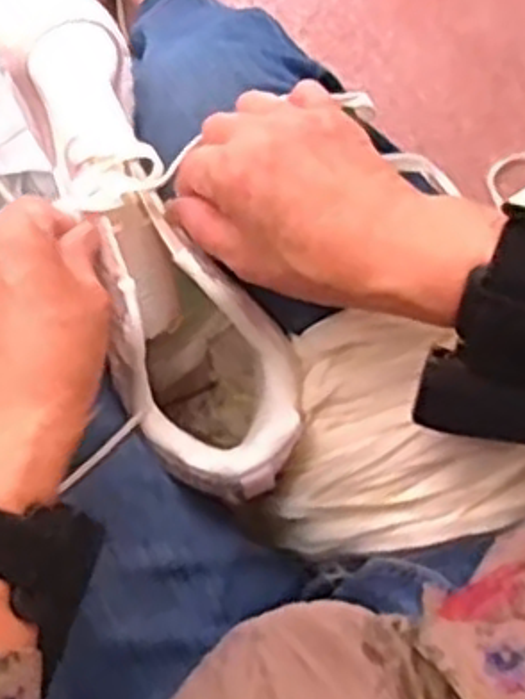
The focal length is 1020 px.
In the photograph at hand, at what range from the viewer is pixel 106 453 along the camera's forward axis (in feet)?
1.51

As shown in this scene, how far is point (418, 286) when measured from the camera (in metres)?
0.38

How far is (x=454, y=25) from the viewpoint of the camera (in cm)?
95.5

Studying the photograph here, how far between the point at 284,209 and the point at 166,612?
18.2cm

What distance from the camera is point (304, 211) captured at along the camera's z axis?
0.40 meters

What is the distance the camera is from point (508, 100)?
0.96 m

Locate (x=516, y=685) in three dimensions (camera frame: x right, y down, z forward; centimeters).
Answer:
(6.6, 8.8, 29.6)

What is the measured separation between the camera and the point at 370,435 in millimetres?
469

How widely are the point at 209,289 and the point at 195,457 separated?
0.08 meters

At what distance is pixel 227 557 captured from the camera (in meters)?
0.48

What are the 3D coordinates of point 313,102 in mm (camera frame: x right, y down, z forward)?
(22, -108, 441)

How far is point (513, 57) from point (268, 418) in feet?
1.99

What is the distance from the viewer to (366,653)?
13.41 inches

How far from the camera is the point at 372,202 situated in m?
0.40

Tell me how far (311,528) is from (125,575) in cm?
9.6

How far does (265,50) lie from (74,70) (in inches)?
4.11

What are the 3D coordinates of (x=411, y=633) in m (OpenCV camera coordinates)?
(0.044, 0.085, 0.332)
